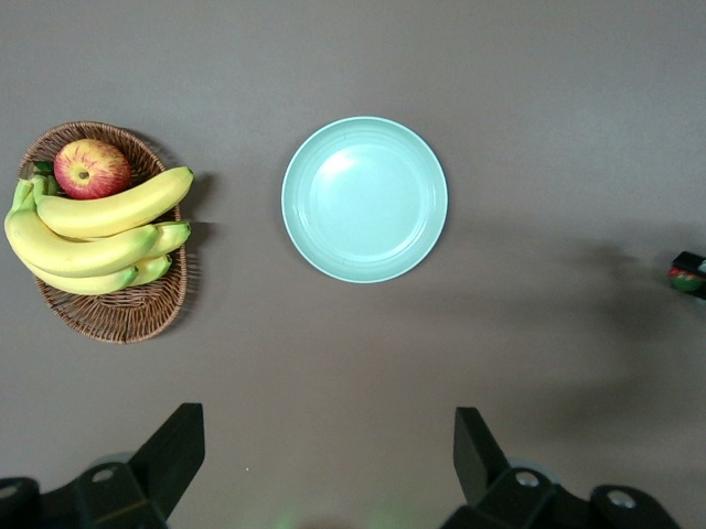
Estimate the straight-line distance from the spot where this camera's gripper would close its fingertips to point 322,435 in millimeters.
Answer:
489

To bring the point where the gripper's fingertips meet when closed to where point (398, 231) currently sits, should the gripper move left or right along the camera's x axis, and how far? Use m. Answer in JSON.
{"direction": "right", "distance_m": 0.063}

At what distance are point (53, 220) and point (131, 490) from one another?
1.566ft

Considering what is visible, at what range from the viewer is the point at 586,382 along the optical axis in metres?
0.579

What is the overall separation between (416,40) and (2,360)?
716 mm

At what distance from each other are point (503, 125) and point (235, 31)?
0.334 meters

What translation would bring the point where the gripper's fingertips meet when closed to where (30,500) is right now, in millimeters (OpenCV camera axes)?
(-64, -10, -68)

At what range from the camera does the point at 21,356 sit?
2.009ft

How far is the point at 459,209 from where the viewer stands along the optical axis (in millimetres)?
532

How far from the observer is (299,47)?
19.56 inches

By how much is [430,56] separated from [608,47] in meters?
0.201

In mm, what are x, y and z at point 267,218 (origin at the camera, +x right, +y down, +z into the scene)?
(-114, -65, 546)

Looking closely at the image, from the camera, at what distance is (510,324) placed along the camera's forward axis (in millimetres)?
564

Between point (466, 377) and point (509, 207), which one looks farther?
point (466, 377)

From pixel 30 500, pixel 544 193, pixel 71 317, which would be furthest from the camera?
pixel 71 317

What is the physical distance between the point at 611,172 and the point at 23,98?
2.383ft

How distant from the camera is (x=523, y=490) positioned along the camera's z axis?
10.0cm

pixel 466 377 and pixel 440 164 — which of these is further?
pixel 466 377

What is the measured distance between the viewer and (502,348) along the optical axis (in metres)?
0.573

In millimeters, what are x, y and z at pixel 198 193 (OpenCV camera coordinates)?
(-202, -97, 543)

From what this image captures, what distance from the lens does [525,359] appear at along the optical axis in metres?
0.575

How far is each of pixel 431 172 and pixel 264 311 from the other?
0.927 ft

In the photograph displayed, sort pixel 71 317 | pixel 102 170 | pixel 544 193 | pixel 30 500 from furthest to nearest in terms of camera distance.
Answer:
1. pixel 71 317
2. pixel 544 193
3. pixel 102 170
4. pixel 30 500

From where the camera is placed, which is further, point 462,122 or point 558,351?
point 558,351

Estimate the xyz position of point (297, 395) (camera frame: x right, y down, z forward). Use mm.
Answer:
(-84, 178, 604)

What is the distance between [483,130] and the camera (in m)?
0.509

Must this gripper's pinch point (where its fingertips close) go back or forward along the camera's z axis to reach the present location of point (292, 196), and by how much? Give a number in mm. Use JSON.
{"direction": "forward", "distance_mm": 357}
